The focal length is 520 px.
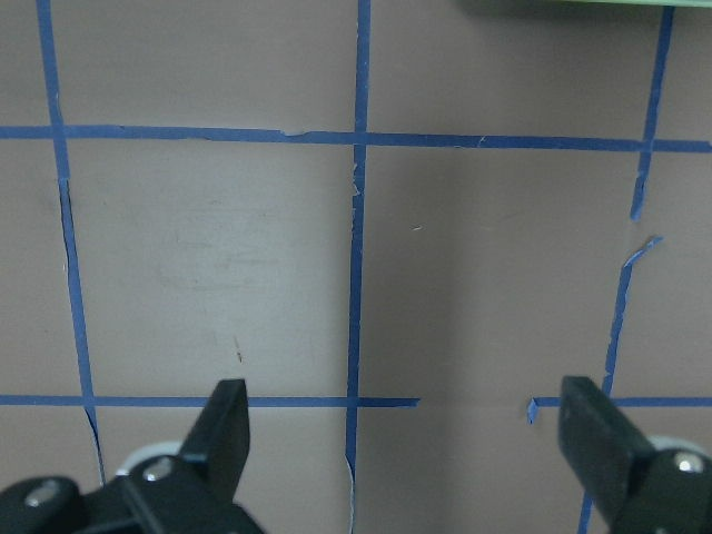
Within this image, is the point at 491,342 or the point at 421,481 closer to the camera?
the point at 491,342

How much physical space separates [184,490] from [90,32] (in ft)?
1.338

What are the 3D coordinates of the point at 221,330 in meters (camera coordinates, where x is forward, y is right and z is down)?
(0.456, -0.125, 0.058)

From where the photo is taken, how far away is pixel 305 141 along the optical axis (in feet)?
1.374

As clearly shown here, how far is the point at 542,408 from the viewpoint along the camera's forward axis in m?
0.491

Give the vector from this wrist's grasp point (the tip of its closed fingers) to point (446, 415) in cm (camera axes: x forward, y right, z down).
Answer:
(33.0, 6.5, 10.3)

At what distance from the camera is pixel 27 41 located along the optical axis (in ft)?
1.282

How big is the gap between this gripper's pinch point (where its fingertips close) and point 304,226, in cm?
29.2

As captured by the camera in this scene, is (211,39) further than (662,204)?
No

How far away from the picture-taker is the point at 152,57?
39.8cm

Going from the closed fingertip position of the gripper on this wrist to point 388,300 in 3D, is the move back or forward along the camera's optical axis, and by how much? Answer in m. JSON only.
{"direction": "forward", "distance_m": 0.298}

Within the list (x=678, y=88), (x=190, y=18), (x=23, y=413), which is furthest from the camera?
(x=23, y=413)

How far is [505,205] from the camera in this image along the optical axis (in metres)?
0.440

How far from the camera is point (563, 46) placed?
16.10 inches

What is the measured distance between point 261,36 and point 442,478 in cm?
42.7

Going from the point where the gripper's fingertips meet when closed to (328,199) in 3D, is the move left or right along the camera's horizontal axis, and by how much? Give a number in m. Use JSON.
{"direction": "left", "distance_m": 0.042}

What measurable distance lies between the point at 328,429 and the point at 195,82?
1.058 feet

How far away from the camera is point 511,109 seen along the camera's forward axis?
0.420 metres

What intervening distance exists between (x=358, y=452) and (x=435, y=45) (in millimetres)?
366

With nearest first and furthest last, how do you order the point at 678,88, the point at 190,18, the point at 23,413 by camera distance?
the point at 190,18 → the point at 678,88 → the point at 23,413

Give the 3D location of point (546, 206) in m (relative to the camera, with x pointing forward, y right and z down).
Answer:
(0.442, 0.154, -0.050)

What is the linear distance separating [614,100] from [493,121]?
100 mm

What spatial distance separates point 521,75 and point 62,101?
36.0 centimetres

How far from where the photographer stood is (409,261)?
0.449 meters

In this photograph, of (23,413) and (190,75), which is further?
(23,413)

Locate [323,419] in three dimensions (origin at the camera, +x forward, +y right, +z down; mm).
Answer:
(484, -39, 144)

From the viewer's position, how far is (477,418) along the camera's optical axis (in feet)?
1.611
